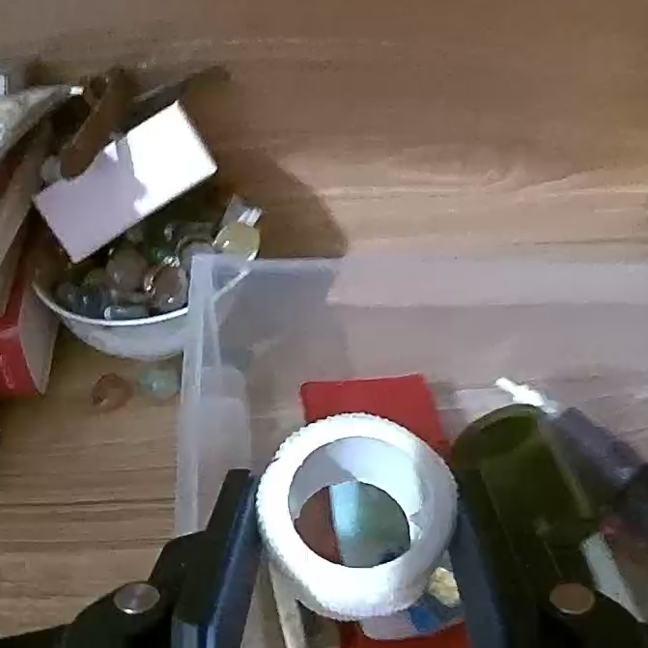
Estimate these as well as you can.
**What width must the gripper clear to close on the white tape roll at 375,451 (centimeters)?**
3.7 centimeters

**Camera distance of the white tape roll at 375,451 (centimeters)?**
11.8 centimeters

